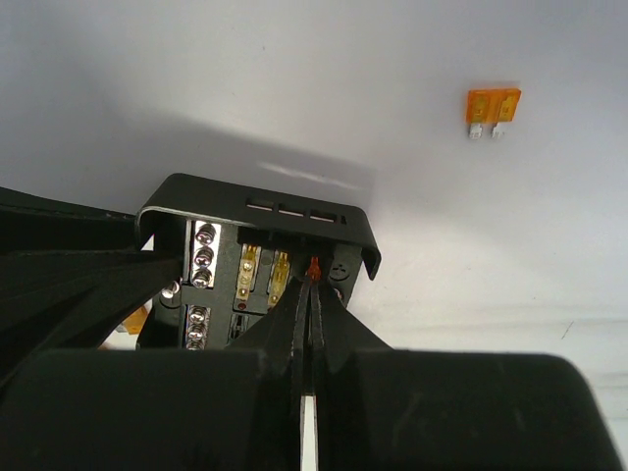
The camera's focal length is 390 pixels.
Query: Compute the norm of the vector from point x=170, y=227 to point x=81, y=236. (in mm)
Result: roughly 31 mm
Query: Which of these is closer to the viewer: point x=453, y=253 or point x=81, y=236?
Result: The nearer one is point x=81, y=236.
Query: Work out how far point x=138, y=258 is from point x=220, y=39. (in mm)
Result: Straight line: 81 mm.
Query: which one closer to camera, point x=220, y=39 or point x=477, y=171?
Result: Point x=220, y=39, it seems.
Query: What's the length of the vector from point x=453, y=253 to point x=467, y=420 in mm?
Result: My estimate is 159 mm.
